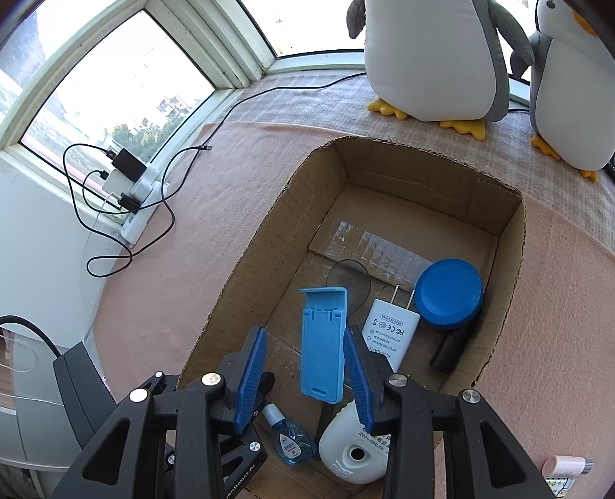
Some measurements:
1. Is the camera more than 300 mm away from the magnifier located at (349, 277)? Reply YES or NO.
NO.
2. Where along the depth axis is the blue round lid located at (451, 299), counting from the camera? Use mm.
142 mm.
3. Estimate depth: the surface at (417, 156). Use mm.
162 mm.
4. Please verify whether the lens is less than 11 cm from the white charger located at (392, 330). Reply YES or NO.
NO.
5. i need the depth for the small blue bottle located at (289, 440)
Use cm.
14.7 cm.
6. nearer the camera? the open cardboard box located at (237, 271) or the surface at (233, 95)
The open cardboard box located at (237, 271).
